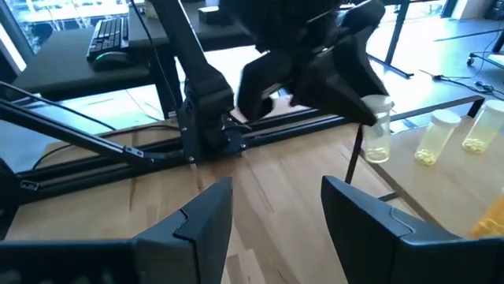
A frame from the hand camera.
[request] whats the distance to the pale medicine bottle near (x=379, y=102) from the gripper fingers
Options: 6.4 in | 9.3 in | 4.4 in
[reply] 6.4 in
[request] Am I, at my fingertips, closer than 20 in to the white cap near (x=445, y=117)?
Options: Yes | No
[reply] Yes
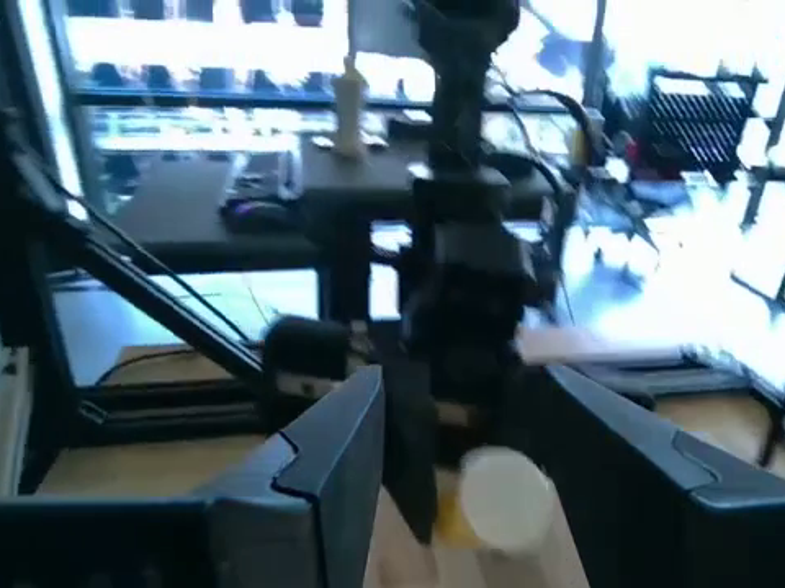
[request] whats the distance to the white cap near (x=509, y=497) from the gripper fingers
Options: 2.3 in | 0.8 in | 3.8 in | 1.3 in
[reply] 2.3 in
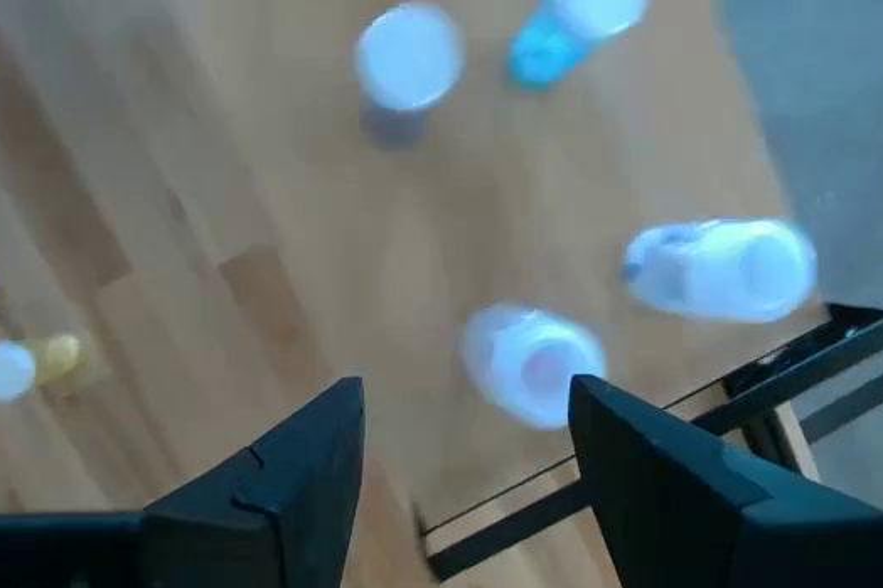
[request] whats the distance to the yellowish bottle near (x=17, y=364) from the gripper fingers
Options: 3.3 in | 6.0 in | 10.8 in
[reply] 10.8 in
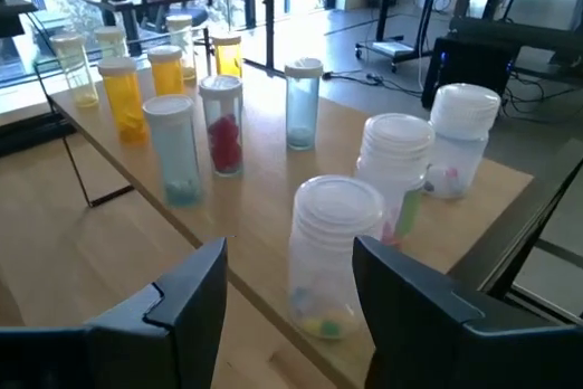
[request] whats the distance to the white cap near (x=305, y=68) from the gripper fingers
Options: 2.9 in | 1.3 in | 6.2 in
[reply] 6.2 in
